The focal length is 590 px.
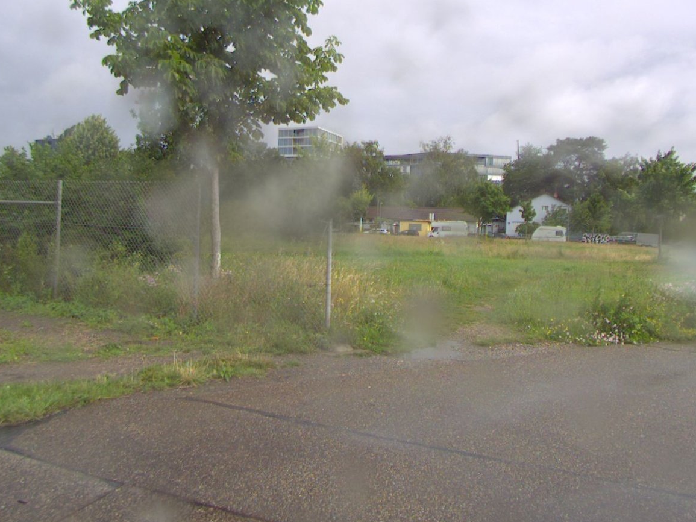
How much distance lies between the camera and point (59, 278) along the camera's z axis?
9459 mm

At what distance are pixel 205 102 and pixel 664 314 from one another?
825 cm

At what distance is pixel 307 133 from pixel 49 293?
30509mm

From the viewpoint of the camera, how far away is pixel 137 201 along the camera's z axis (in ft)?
34.7

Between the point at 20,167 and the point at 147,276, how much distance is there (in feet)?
15.1

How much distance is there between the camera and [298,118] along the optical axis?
1081 cm

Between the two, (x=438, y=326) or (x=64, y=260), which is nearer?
(x=438, y=326)

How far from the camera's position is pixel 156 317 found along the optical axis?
26.3ft

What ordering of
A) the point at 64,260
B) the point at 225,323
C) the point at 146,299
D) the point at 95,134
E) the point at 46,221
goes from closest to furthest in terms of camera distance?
the point at 225,323 < the point at 146,299 < the point at 64,260 < the point at 46,221 < the point at 95,134

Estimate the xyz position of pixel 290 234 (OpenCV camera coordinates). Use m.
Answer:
(-0.74, -0.32, 7.44)

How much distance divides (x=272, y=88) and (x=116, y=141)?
32.4m

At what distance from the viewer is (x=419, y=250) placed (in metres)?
26.6

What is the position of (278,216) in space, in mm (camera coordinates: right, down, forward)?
(-888, -546, 7508)

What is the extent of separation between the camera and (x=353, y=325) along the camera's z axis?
8081 millimetres

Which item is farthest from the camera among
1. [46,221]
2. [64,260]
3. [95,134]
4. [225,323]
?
[95,134]

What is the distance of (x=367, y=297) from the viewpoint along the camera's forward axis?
29.3ft

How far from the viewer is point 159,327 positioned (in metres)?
7.75

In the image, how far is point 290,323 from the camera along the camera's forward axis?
750 cm

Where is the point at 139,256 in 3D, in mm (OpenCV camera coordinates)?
(-3905, -76, 10773)

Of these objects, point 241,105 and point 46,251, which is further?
point 241,105

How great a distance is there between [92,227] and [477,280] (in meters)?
9.09

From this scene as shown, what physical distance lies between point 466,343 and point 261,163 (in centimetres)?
348
